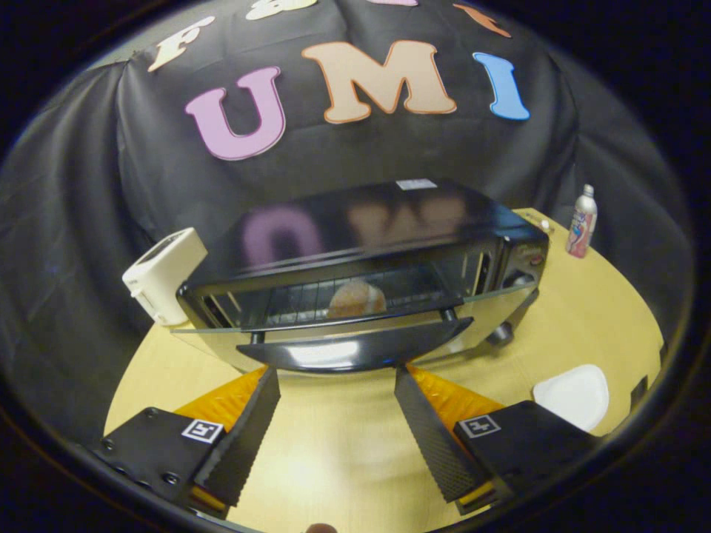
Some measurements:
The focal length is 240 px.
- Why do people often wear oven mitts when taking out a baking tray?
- They protect the hands from being burned by the hot metal.
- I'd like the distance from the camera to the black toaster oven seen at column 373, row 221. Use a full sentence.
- From where the picture was taken, the black toaster oven seen at column 373, row 221 is about 22cm away.
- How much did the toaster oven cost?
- I can't tell its price from a photo.
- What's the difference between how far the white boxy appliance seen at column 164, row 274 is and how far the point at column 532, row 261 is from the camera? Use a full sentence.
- Taking the point at column 532, row 261 as the reference, the white boxy appliance seen at column 164, row 274 is farther away by 19cm.
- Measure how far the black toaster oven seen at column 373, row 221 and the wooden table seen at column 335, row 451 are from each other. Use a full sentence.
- The black toaster oven seen at column 373, row 221 and the wooden table seen at column 335, row 451 sit about 28cm from each other.
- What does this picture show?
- My two gripper fingers are in front of a black toaster oven with its door partly open, on a light wooden table.
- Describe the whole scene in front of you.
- A black toaster oven sits on a light wooden table, with a white boxy appliance to its left and a pink and white bottle to its right. A white, rounded object lies near the right edge of the table, and my gripper fingers reach in from below. Behind everything hangs a dark cloth with large colourful letters on it, including U, M and I.
